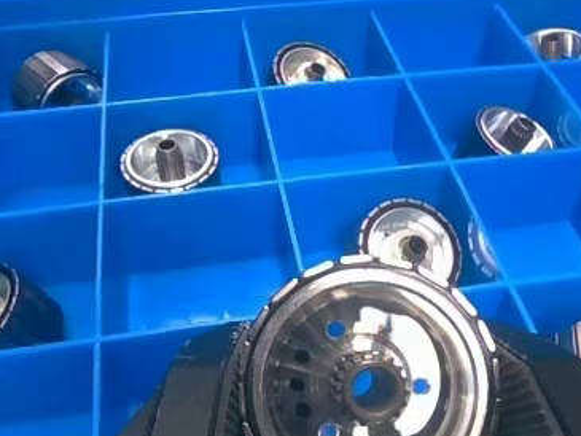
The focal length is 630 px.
The spot at pixel [300, 341] sits 88 mm from the camera.
The actual distance between the spot at pixel [312, 88] and the spot at pixel [567, 210] is close to 95 mm.
From where the picture was taken, the spot at pixel [403, 342] is about 87 mm away.
